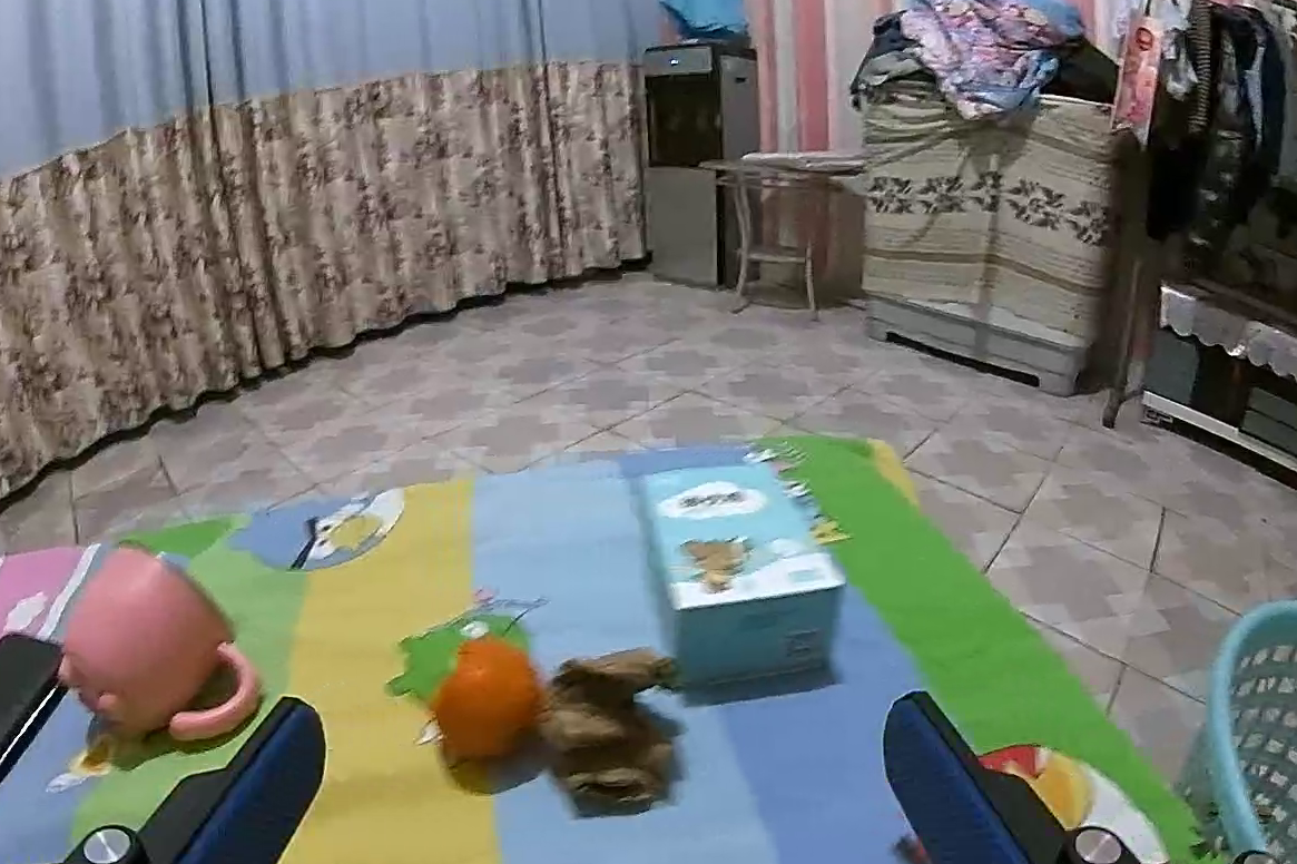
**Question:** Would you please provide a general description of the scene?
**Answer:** The photo shows a tiled room with a colourful mat in the foreground, on which several objects rest between two dark blue gripper fingers. Long curtains hang along the left side, while a small table, a covered piece of furniture and hanging clothes appear towards the back and right.

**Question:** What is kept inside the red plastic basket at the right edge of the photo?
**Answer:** The basket at the right edge is light teal rather than red, and its contents cannot be clearly seen.

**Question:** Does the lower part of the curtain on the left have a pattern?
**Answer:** Yes, the lower part of the curtain has a brown and cream pattern.

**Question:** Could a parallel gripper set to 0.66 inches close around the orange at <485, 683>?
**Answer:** Nope

